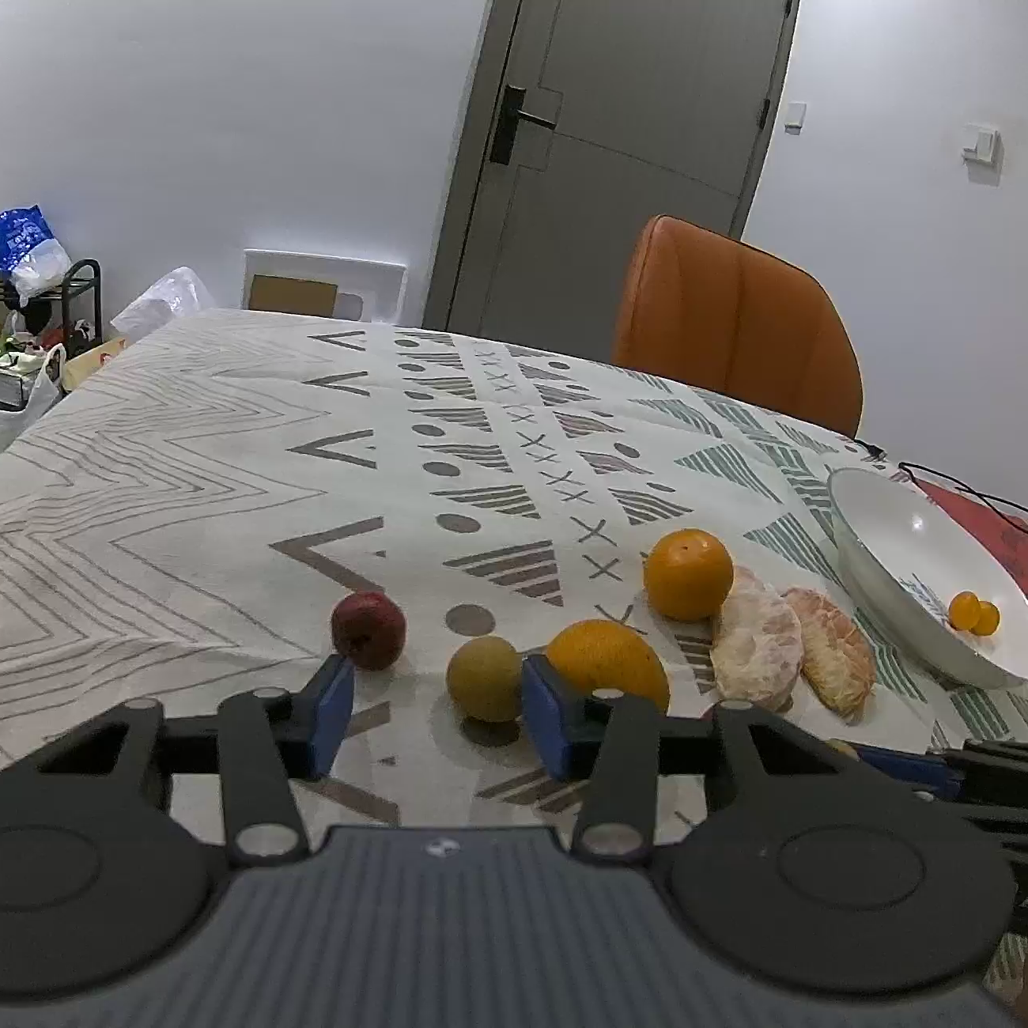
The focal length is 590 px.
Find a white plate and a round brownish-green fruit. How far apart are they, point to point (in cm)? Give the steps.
White plate: at (905, 554), depth ≈ 32.6 cm
Round brownish-green fruit: at (483, 672), depth ≈ 17.0 cm
Offset across the image ≈ 32.1 cm
Depth offset = 32.6 - 17.0 = 15.6 cm
Straight-line distance = √(offset across the image² + depth offset²) = √(32.1² + 15.6²) = 35.7 cm
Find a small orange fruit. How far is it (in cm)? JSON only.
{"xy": [689, 572], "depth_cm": 22.1}
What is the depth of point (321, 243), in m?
1.471
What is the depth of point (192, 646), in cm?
17.3
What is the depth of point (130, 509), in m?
0.217
